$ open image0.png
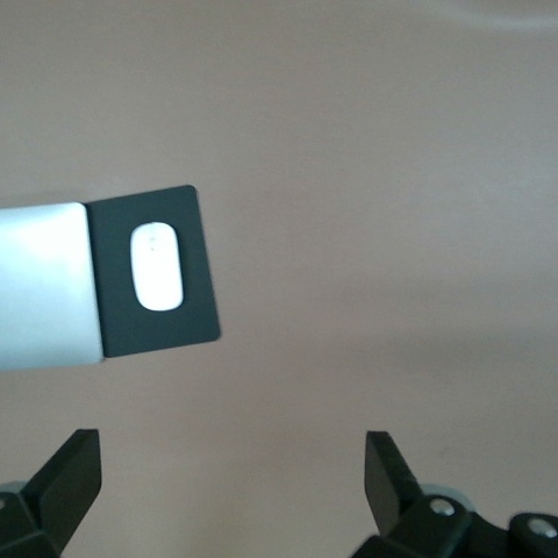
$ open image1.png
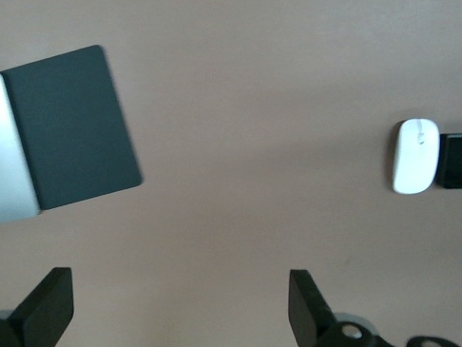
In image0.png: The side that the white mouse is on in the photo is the left.
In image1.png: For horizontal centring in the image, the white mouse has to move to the left.
